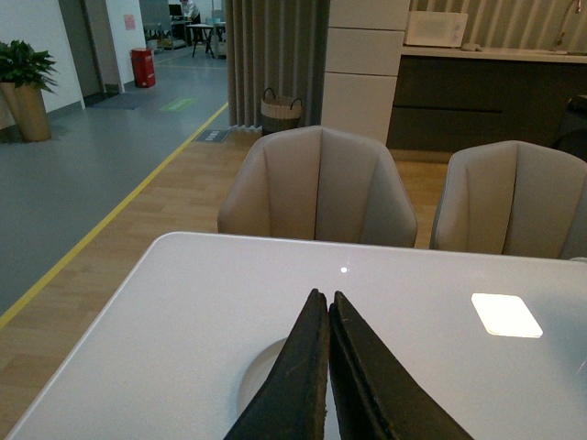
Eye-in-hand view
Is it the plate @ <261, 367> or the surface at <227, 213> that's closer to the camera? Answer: The plate @ <261, 367> is nearer the lens.
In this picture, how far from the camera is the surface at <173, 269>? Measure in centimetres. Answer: 71.3 centimetres from the camera.
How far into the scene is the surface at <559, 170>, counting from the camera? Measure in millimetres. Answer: Somewhere near 847 millimetres.
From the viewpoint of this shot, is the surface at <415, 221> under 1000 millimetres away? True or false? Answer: true
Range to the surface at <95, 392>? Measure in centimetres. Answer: 47.6 centimetres.
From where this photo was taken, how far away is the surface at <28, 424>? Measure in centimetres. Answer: That's 43.7 centimetres.
